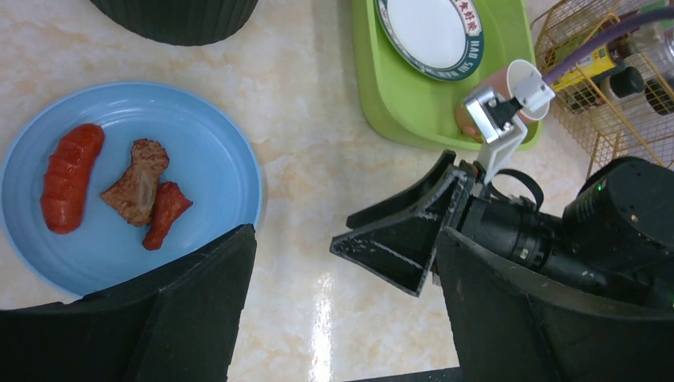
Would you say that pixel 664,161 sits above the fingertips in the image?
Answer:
yes
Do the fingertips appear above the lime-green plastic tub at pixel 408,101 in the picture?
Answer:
no
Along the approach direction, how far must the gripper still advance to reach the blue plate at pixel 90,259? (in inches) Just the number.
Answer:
2.3
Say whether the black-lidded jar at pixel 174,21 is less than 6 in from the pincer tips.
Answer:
no
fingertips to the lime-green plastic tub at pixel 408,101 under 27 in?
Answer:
yes
